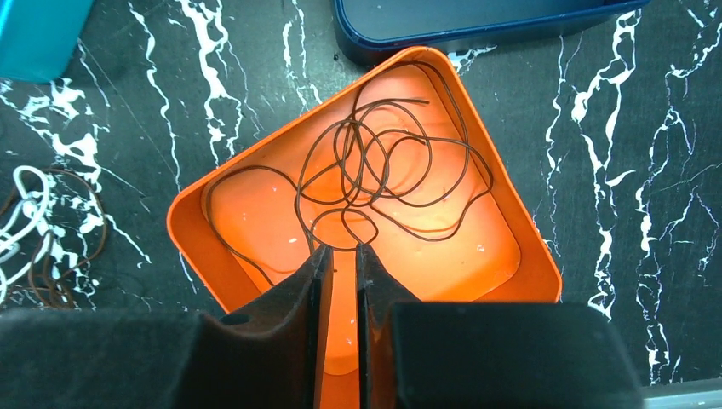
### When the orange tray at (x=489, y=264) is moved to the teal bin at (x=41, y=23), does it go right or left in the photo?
Left

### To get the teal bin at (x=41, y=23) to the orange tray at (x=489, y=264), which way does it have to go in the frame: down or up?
Down

